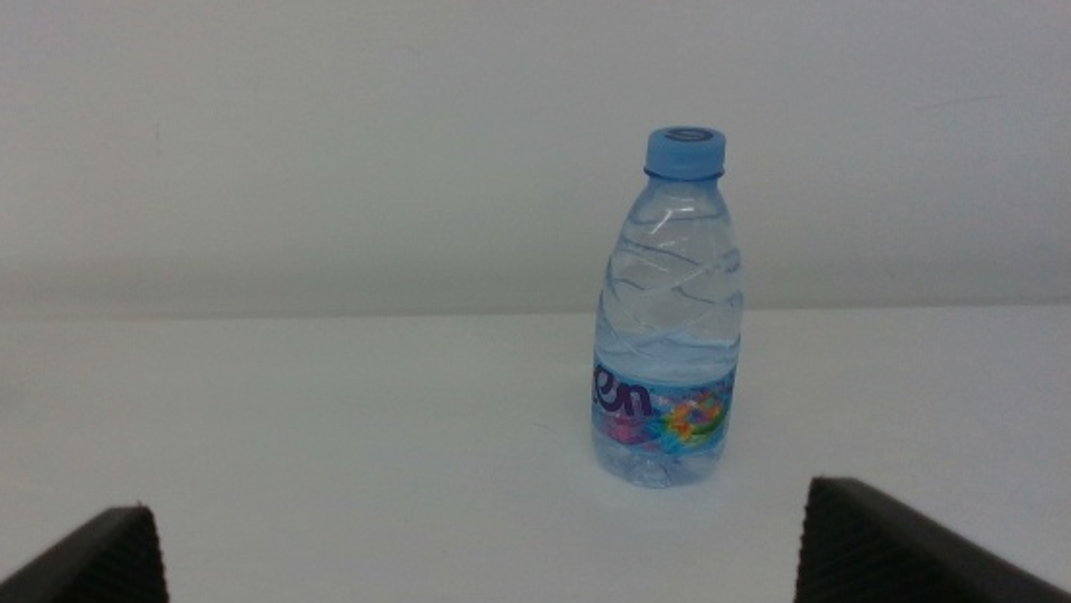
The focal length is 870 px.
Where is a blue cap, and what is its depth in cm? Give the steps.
Pixel: (687, 149)
Endpoints: (648, 152), (723, 152)
Size in the image = 723 − 648 = 75 px
Physical size ≈ 3.0 cm
Distance = focal length × physical size ÷ size in the image = 870 × 3.0 ÷ 75 = 34.8 cm
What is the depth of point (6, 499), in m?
0.435
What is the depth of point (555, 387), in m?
0.518
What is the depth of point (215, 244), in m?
0.639
